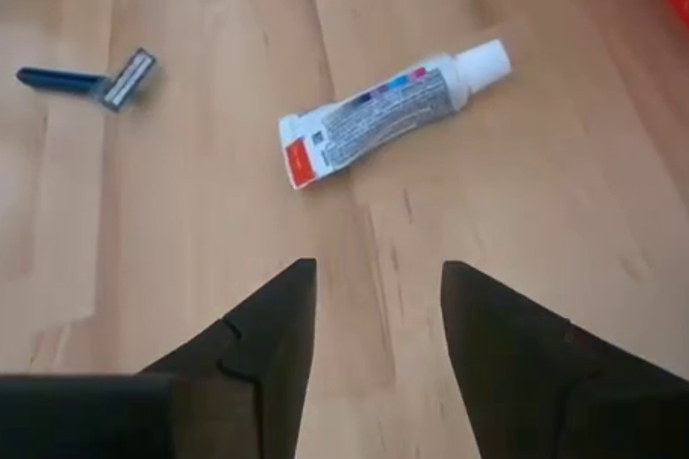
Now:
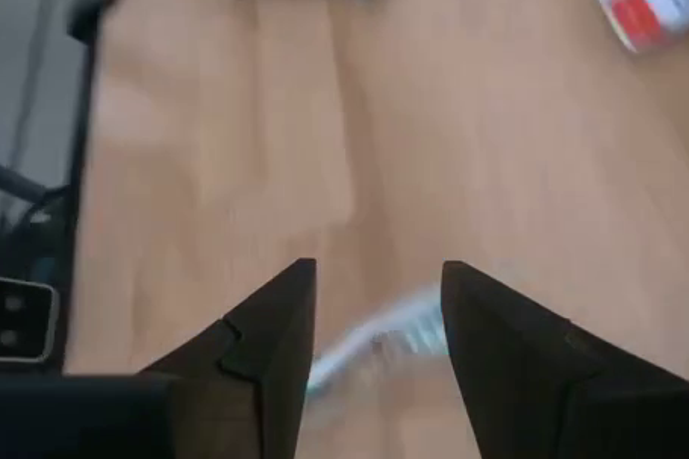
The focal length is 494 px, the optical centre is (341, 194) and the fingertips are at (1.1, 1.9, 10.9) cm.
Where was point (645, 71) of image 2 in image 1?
[309, 208]
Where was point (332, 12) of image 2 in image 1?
[106, 117]
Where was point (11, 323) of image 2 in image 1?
out of view
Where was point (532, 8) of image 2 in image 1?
[244, 143]
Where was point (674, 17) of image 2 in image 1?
[321, 170]
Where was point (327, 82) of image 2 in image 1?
[92, 183]
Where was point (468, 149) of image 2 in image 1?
[185, 257]
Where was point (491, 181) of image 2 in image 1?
[197, 288]
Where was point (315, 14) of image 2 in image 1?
[94, 116]
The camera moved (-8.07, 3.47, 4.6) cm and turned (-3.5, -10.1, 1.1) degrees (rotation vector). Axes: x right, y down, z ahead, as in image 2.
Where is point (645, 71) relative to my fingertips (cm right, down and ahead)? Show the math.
Match in image 1: (309, 208)
Lens distortion: small
Without the rotation = (309, 208) rotated by (3.5, 10.1, -1.1) degrees = (396, 178)
Disparity in x = 396 - 645 = -249 px
Pixels from centre = 396 - 341 = 55 px
Depth = (focal length * move right - pixels from centre * move ahead) / disparity = (494 * (-8.07) - 55 * 4.6) / (-249) = (-3986.58 - 253) / (-249) = -4239.58 / (-249) = 17.0 cm
Right of the camera ~ 10.6 cm
Down from the camera ~ -4.3 cm
From the fingertips = (right, down, depth) - fingertips = (10.6, -4.3, 17.0) - (1.1, 1.9, 10.9) = (9.5, -6.2, 6.1) cm
Between the fingers? no
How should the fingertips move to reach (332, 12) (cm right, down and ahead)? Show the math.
Match in image 1: (106, 117)
Lens distortion: small
Without the rotation = (106, 117) rotated by (3.5, 10.1, -1.1) degrees = (202, 95)
Disparity in x = 202 - 332 = -130 px
Pixels from centre = 202 - 341 = -139 px
Depth = (focal length * move right - pixels from centre * move ahead) / disparity = (494 * (-8.07) - (-139) * 4.6) / (-130) = (-3986.58 - (-639.4)) / (-130) = -3347.18 / (-130) = 25.7 cm
Right of the camera = (x - centre x) * depth / focal length = (332 - 341) * 25.7 / 494 = -0.5 cm
Down from the camera = (y - centre y) * depth / focal length = (12 - 194) * 25.7 / 494 = -9.5 cm
From the fingertips = (right, down, depth) - fingertips = (-0.5, -9.5, 25.7) - (1.1, 1.9, 10.9) = (-1.6, -11.4, 14.8) cm
Between the fingers? no
